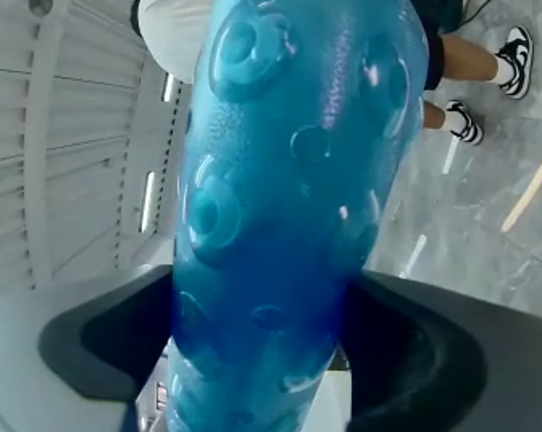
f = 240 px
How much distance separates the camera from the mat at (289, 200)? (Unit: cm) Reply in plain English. Its depth is about 7 centimeters.
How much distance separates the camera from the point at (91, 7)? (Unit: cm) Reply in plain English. Its depth is about 150 centimeters.
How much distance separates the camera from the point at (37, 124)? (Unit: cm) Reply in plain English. Its depth is about 147 centimeters.
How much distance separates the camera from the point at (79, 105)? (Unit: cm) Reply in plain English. Its depth is about 203 centimeters.
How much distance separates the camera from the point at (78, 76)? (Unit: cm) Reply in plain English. Its depth is about 183 centimeters.
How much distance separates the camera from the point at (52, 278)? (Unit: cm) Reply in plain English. Its depth is about 241 centimeters.
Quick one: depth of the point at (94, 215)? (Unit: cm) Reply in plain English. That's 304 centimeters.
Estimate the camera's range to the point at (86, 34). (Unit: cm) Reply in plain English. Around 165 centimeters.
